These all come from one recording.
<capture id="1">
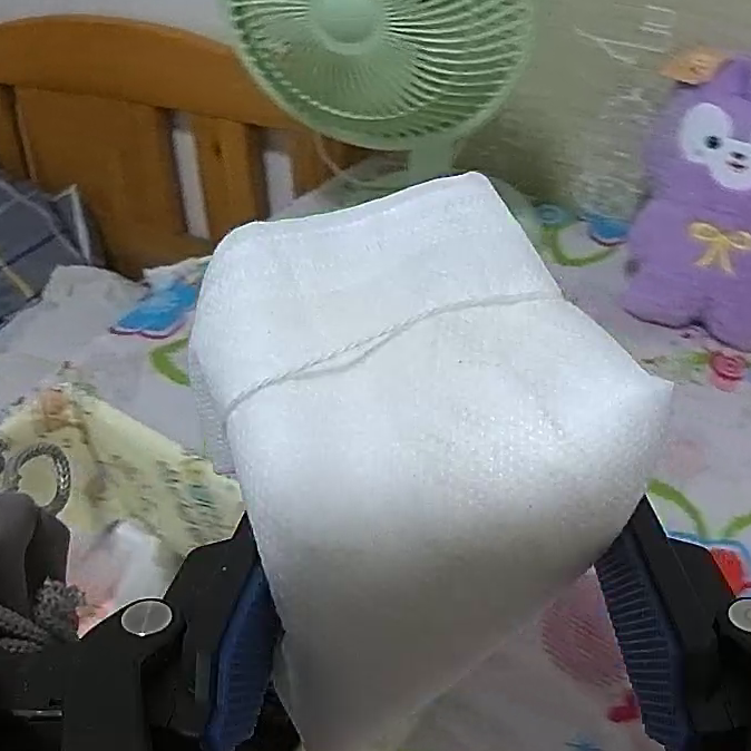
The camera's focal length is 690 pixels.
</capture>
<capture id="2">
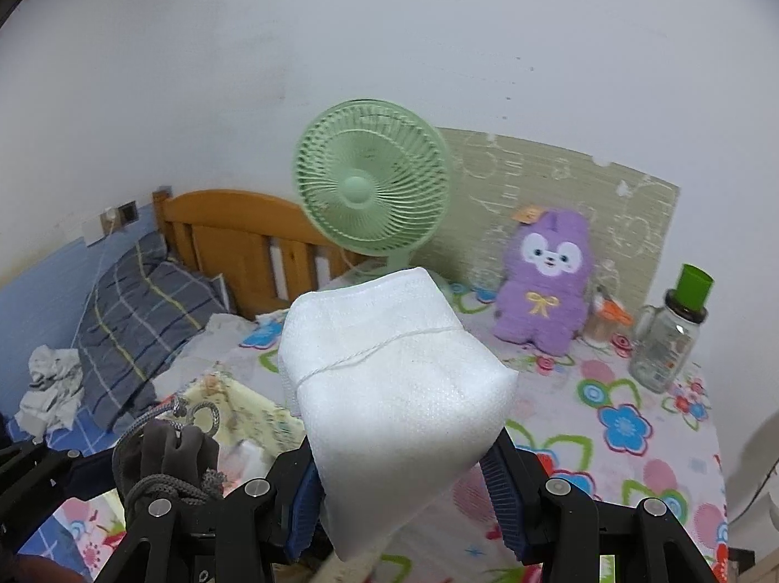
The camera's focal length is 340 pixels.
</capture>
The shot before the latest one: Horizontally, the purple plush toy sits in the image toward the right.
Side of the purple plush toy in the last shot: right.
